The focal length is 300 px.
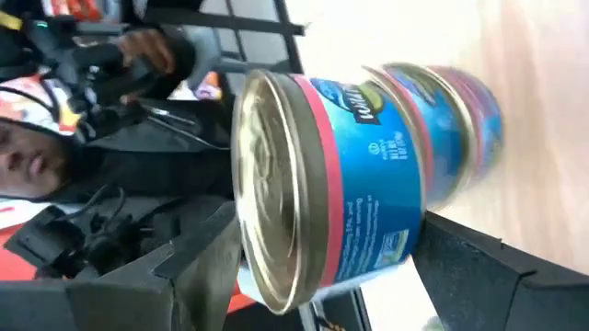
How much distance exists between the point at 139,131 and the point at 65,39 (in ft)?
1.379

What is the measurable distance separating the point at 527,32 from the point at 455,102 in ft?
0.190

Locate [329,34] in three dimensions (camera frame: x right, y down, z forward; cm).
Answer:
(2.9, -12.2, 27.4)

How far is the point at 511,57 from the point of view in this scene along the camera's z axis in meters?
0.157

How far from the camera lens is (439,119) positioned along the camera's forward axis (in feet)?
0.422

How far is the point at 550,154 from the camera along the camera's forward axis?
15.1cm

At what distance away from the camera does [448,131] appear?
129 mm

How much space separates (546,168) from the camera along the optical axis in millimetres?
154

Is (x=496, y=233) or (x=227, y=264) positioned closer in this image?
(x=227, y=264)

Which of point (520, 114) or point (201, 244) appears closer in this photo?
point (201, 244)

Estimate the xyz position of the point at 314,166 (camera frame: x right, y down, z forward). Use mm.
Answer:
(4, 0, 78)

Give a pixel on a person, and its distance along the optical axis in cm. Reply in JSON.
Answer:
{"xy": [37, 156], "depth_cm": 74.1}

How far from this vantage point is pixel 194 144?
80.6 cm

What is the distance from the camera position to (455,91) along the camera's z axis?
142 millimetres

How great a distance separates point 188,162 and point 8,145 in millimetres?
410

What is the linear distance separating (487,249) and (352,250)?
1.29 inches

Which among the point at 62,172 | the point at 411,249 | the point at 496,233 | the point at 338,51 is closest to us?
the point at 411,249

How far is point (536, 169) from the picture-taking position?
6.20 inches
